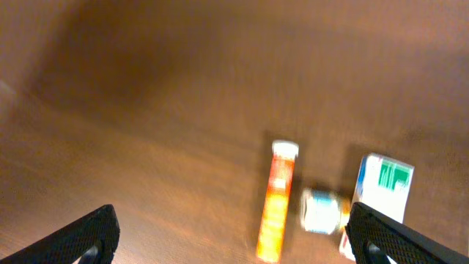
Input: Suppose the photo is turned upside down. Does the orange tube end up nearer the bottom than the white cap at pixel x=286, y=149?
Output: No.
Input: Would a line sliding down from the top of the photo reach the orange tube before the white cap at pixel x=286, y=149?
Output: No.
